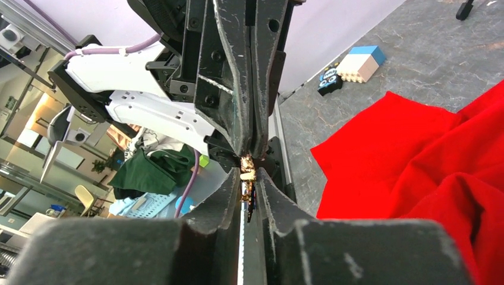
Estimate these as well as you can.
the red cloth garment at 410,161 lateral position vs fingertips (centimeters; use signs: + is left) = -17.5
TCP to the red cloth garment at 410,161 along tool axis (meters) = 0.078
